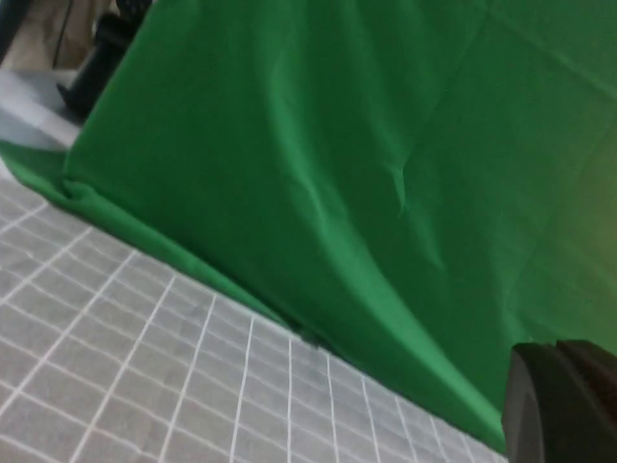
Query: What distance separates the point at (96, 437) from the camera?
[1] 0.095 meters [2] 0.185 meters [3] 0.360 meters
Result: 3
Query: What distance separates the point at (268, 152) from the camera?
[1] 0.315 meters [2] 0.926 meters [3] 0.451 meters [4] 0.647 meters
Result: 4
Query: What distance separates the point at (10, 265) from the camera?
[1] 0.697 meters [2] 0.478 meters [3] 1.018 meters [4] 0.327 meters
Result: 2
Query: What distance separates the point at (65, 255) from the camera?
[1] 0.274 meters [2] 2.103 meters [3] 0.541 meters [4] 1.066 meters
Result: 3
